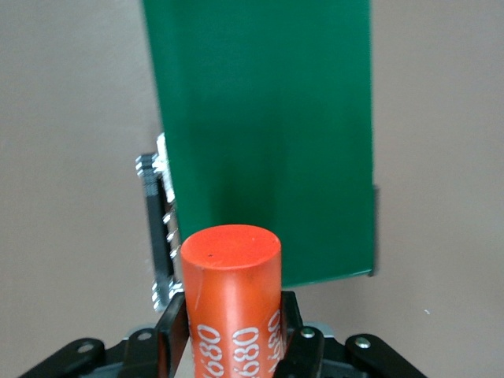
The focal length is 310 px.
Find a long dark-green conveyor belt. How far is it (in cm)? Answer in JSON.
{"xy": [260, 118], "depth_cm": 21.1}
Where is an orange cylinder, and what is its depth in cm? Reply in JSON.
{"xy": [232, 283], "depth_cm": 12.1}
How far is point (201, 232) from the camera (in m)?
0.151
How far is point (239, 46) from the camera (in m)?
0.199
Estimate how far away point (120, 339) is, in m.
0.310
